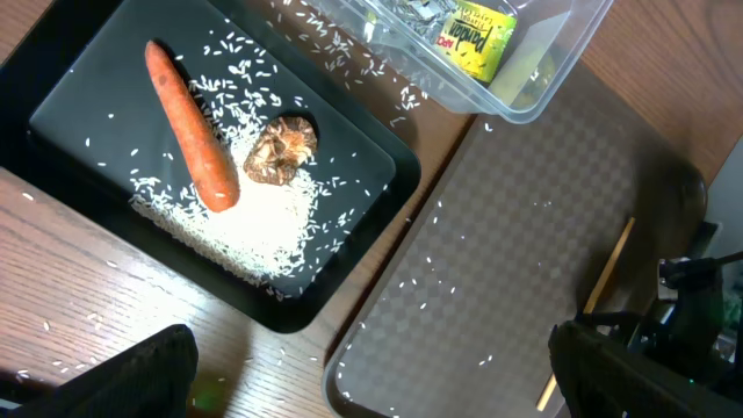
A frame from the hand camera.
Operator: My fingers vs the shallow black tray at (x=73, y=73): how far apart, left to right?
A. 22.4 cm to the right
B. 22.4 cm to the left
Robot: B
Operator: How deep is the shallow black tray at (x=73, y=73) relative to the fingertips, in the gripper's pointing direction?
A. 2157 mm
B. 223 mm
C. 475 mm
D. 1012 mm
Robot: B
